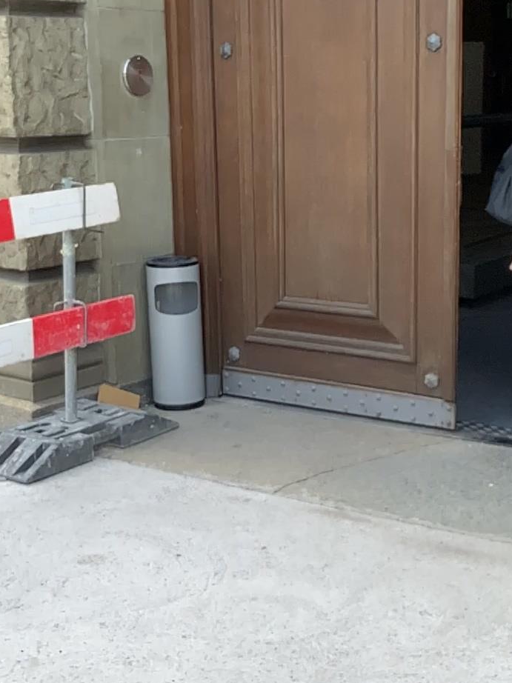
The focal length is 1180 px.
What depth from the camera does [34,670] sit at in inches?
115

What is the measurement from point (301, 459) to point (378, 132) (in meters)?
1.28

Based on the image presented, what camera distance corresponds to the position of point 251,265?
499 centimetres

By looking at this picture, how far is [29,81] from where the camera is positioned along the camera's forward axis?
458 centimetres

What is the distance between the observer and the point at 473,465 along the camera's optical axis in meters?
4.17

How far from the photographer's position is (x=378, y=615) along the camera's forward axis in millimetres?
3115

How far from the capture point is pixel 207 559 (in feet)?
11.5

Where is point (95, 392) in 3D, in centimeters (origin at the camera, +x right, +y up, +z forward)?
(-65, -21, 486)

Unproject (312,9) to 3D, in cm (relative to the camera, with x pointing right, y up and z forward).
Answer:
(22, 129, 457)

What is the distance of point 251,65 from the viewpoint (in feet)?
15.7

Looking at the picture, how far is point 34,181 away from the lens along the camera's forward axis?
4.64 metres

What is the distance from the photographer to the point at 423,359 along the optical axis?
4589 millimetres

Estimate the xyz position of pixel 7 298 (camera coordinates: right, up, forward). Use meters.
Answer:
(-0.99, 0.17, 4.75)
